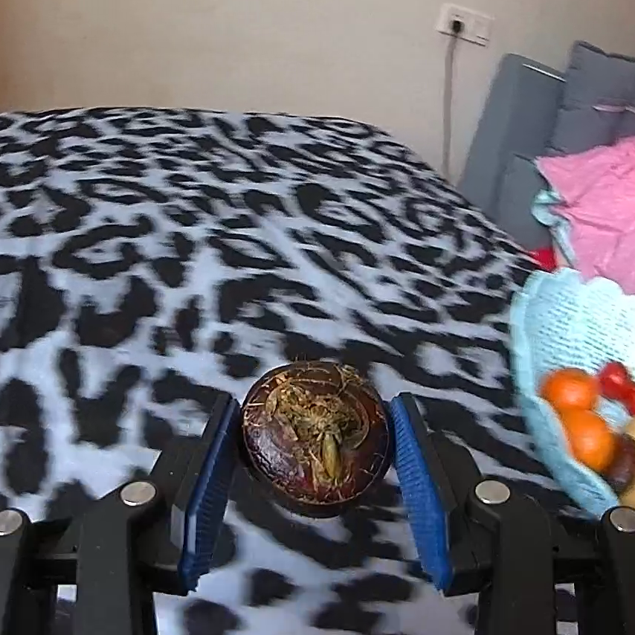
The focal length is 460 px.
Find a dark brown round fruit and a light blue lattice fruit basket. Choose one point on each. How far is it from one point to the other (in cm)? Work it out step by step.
Dark brown round fruit: at (313, 420), depth ~ 10.6 cm
Light blue lattice fruit basket: at (565, 319), depth ~ 29.3 cm
Gap across the image ~ 18.0 cm
Depth gap = 29.3 - 10.6 = 18.7 cm
Distance = sqrt(gap across the image**2 + depth gap**2) = sqrt(18.0**2 + 18.7**2) = 26.0 cm
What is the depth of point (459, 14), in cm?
107.4
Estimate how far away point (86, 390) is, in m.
0.193
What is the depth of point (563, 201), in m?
1.120
